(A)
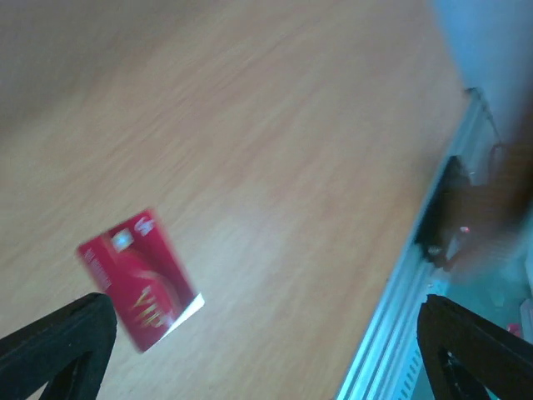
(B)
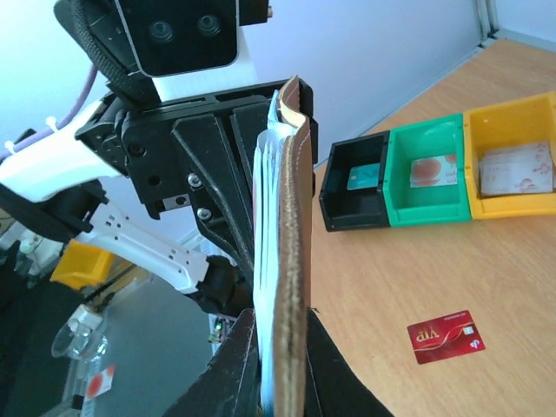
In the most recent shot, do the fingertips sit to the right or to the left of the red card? left
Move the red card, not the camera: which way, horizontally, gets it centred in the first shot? right
